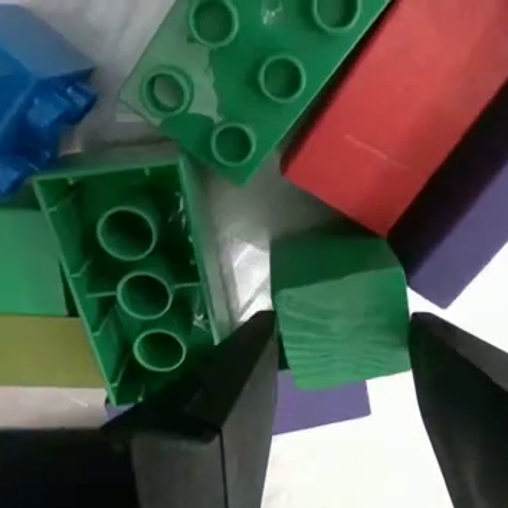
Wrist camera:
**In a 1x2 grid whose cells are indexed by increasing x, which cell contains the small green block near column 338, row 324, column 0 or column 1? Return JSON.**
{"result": "column 1"}

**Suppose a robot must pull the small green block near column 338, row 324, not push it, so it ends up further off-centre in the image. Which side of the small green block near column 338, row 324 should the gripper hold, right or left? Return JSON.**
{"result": "right"}

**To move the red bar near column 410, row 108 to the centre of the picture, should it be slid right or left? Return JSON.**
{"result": "left"}

